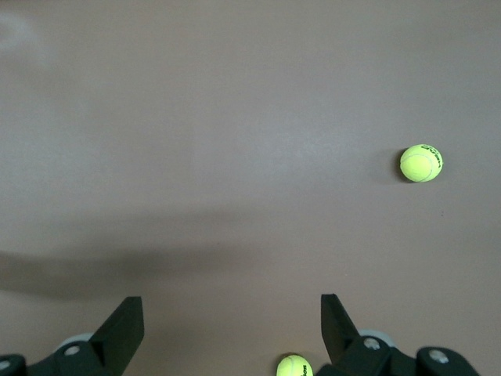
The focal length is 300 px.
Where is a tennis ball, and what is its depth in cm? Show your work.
Pixel: (421, 162)
Opposite edges: (421, 144), (421, 182)
Span in pixels = 182 − 144 = 38 px
Real span ≈ 6.5 cm
Distance from the camera = focal length × real span / span in pixels = 300 × 6.5 / 38 = 51.3 cm
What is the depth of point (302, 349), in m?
0.594
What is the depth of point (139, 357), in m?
0.599
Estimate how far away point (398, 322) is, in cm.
58.8
